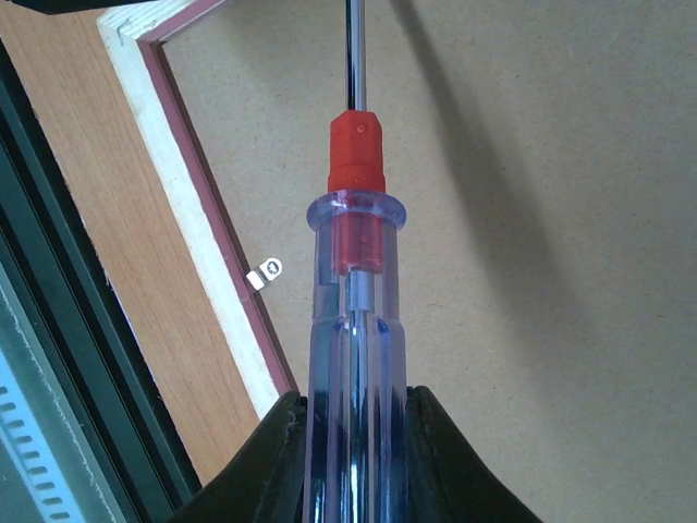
Question: What's nearer the camera in this picture, the surface at (391,499) or the surface at (454,331)?
a: the surface at (391,499)
b: the surface at (454,331)
Answer: a: the surface at (391,499)

Question: What's the distance between the surface at (634,321) and the surface at (248,415)?
a: 42 millimetres
b: 108 millimetres
c: 172 millimetres
d: 67 millimetres
Answer: c: 172 millimetres

Question: Along the viewing direction, how far away is the surface at (457,94)?
a: 445 millimetres
b: 255 millimetres
c: 146 millimetres
d: 775 millimetres
Answer: c: 146 millimetres

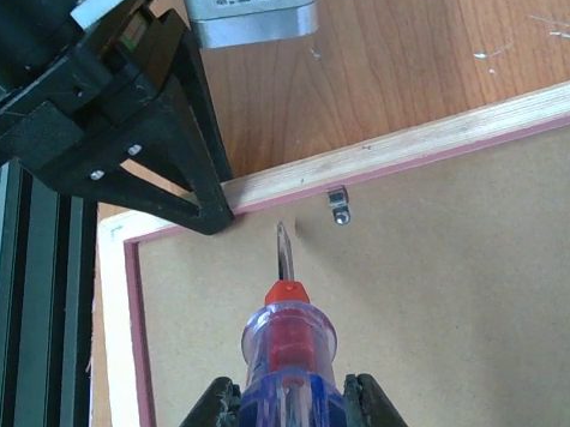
Question: What's nearer the camera in this picture, the surface at (341,206) or the surface at (550,371)?
a: the surface at (341,206)
b: the surface at (550,371)
Answer: b: the surface at (550,371)

Question: What's the distance between the surface at (341,206) and the surface at (550,371)?
a: 110 millimetres
b: 33 millimetres
c: 18 millimetres
d: 60 millimetres
Answer: a: 110 millimetres

Question: Along the viewing direction, how far away is the surface at (364,340)?
a: 86 millimetres
b: 133 millimetres
c: 207 millimetres
Answer: c: 207 millimetres

